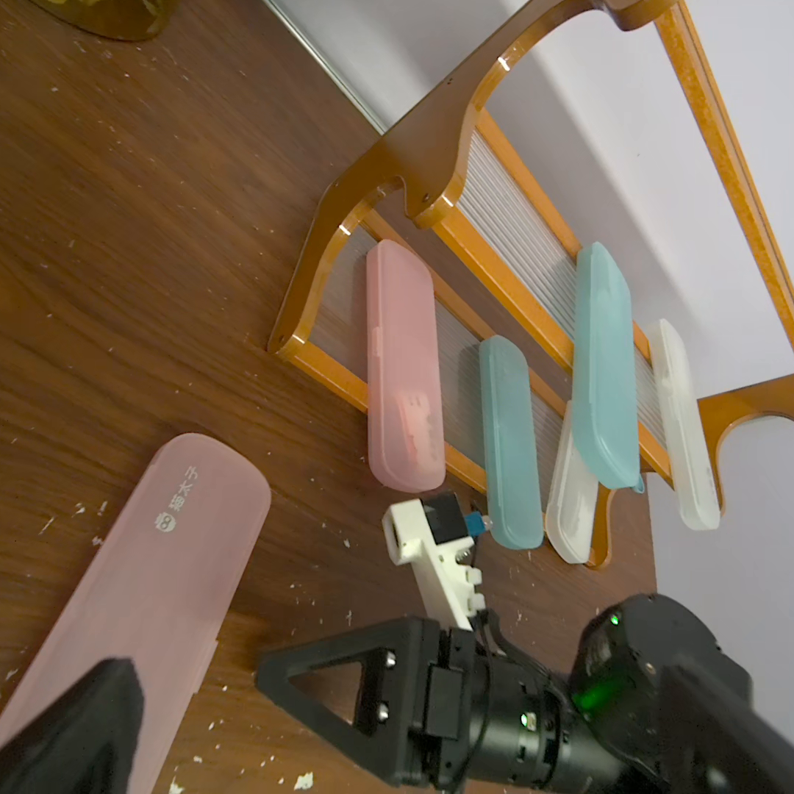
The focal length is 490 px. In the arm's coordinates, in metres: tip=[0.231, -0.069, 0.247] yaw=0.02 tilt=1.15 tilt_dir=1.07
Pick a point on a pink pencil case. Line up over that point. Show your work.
Pink pencil case: at (405, 378)
Where the gripper would land: (61, 657)
Offset right in the picture: about 0.197 m
Offset up in the picture: about 0.195 m
Picture right, in the arm's axes = (cos(yaw), sin(yaw)) = (cos(0.02), sin(0.02)) = (1.000, 0.020)
Picture up, in the arm's axes = (-sin(yaw), cos(yaw)) = (-0.020, 1.000)
Move = offset right * picture right + offset up * picture up = 0.197 * (1.000, 0.020) + 0.195 * (-0.020, 1.000) = (0.193, 0.199) m
Target = tip + move = (0.231, -0.069) + (0.193, 0.199) = (0.424, 0.130) m
Distance to move = sqrt(0.193^2 + 0.199^2) = 0.277 m
Lined up to begin with (within 0.02 m)? 0.277 >= 0.02, so no
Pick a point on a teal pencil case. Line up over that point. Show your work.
Teal pencil case: at (512, 476)
Where the gripper would land: (61, 657)
Offset right in the picture: about 0.358 m
Offset up in the picture: about 0.148 m
Picture right, in the arm's axes = (cos(yaw), sin(yaw)) = (cos(0.02), sin(0.02)) = (1.000, 0.020)
Picture up, in the arm's axes = (-sin(yaw), cos(yaw)) = (-0.020, 1.000)
Move = offset right * picture right + offset up * picture up = 0.358 * (1.000, 0.020) + 0.148 * (-0.020, 1.000) = (0.355, 0.155) m
Target = tip + move = (0.231, -0.069) + (0.355, 0.155) = (0.586, 0.086) m
Distance to move = sqrt(0.355^2 + 0.155^2) = 0.387 m
Lined up to begin with (within 0.02 m)? 0.387 >= 0.02, so no
